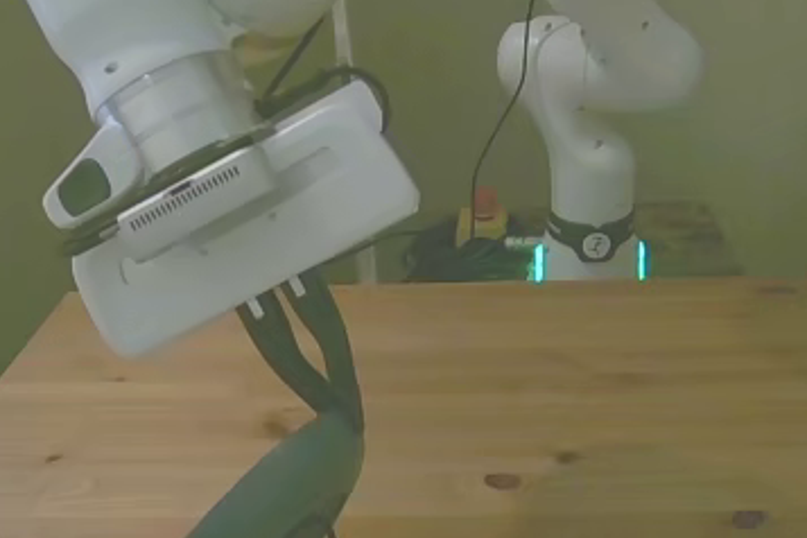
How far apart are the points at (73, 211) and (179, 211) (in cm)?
5.5
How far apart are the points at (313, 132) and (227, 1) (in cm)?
9.5
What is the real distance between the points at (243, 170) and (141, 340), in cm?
11.4
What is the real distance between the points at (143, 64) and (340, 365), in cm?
19.0
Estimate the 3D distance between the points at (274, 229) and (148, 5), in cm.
13.0
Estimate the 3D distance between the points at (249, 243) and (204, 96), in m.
0.081
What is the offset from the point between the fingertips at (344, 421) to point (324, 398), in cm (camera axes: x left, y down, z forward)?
1.0, -1.4, -1.2
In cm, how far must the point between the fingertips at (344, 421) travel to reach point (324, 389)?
2.3
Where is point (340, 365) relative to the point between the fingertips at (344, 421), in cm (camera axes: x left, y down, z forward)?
0.0, -3.4, -1.6
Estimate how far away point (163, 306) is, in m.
0.502
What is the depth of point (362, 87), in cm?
49.3
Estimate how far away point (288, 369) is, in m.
0.514
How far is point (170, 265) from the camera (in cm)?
49.8
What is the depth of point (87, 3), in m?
0.450
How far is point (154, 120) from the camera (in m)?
0.459
